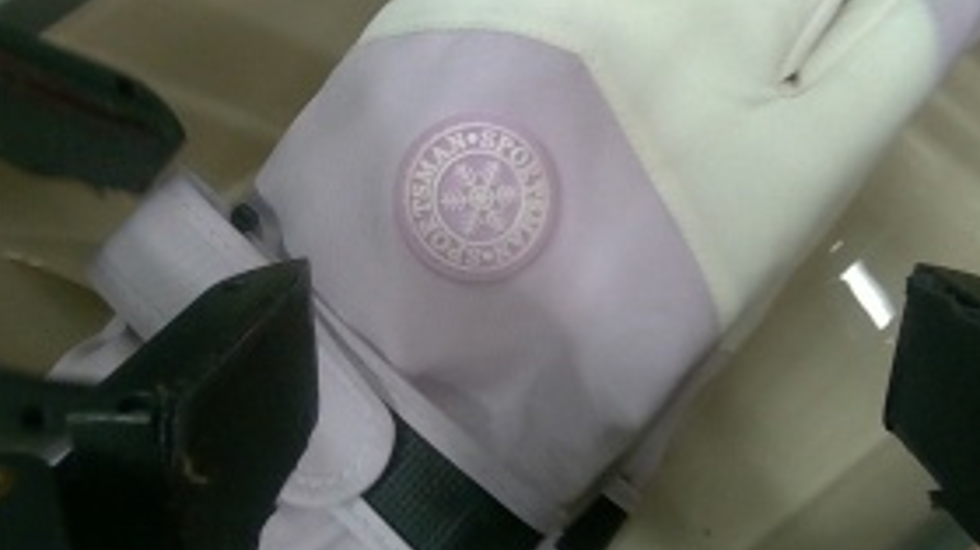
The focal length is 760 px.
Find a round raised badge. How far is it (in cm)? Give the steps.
Location: (481, 201)
Endpoints: (477, 124), (477, 278)
Size in the image = 278 - 124 = 154 px
Real size ≈ 2.8 cm
Depth = focal length × real size / size in the image = 760 × 2.8 / 154 = 13.8 cm
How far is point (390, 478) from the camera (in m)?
0.131
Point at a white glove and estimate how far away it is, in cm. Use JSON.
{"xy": [610, 78], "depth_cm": 14.3}
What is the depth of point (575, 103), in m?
0.142
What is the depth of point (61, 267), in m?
0.205
